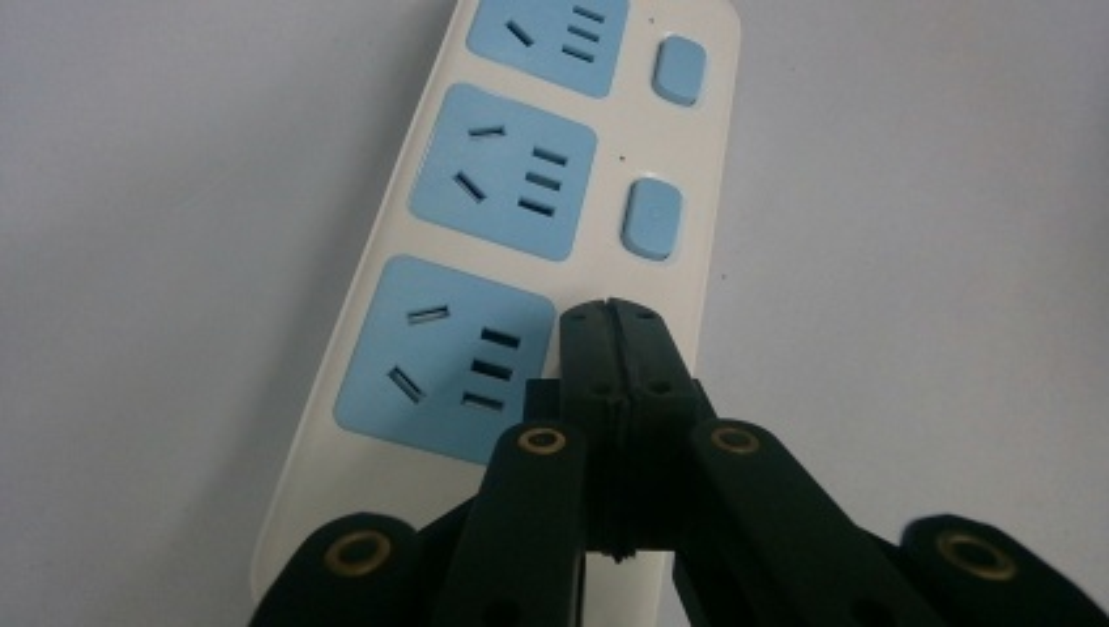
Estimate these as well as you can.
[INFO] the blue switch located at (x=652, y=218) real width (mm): 12
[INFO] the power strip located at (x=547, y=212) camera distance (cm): 11.9
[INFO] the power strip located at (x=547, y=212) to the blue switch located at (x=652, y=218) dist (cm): 2.3
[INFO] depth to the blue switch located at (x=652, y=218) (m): 0.123
